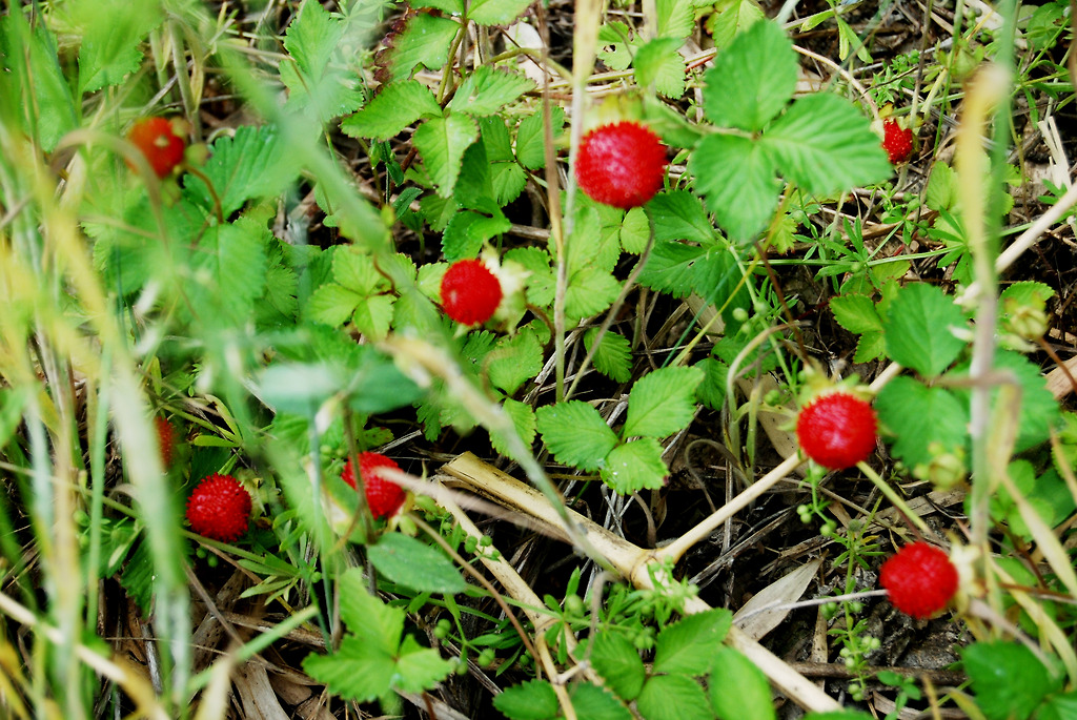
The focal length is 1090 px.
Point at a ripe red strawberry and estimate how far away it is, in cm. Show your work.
Position in the image: (621, 165)
Opposite edges: (576, 169), (665, 160)
Size in the image = sqrt((665 - 576)^2 + (169 - 160)^2) = 89 px
True size ≈ 1.3 cm
Distance = focal length * true size / size in the image = 1090 * 1.3 / 89 = 15.9 cm
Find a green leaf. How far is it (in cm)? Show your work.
Position in the image: (826, 145)
Opposite edges: (770, 127), (893, 168)
Size in the image = sqrt((893 - 770)^2 + (168 - 127)^2) = 130 px
True size ≈ 1.9 cm
Distance = focal length * true size / size in the image = 1090 * 1.9 / 130 = 15.9 cm
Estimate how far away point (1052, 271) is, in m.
0.214
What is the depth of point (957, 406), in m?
0.152
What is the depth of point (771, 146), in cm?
16.0
